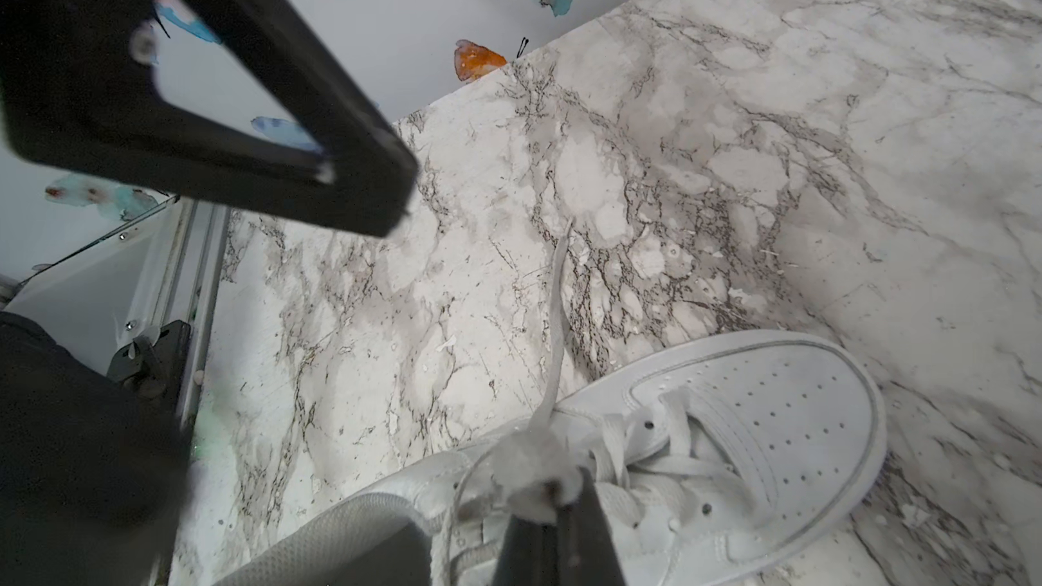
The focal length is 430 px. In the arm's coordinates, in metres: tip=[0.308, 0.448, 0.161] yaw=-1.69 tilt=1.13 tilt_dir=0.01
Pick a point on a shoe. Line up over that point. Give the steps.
Shoe: at (727, 439)
Spot straight below the gripper: (624, 557)
Gap right in the image ≈ 0.051 m
Gap up in the image ≈ 0.030 m
Image right, in the arm's axes = (cos(yaw), sin(yaw)) = (cos(-1.69), sin(-1.69)) = (-0.119, -0.993)
Image up, in the arm's axes = (-sin(yaw), cos(yaw)) = (0.993, -0.119)
Move = gap right * image right + gap up * image up = 0.051 * (-0.119, -0.993) + 0.030 * (0.993, -0.119) = (0.024, -0.054) m
New position = tip + move = (0.308, 0.448) + (0.024, -0.054) = (0.332, 0.394) m
Length of the move = sqrt(0.024^2 + (-0.054)^2) = 0.059 m
Already lined up (within 0.02 m)? 0.059 >= 0.02, so no
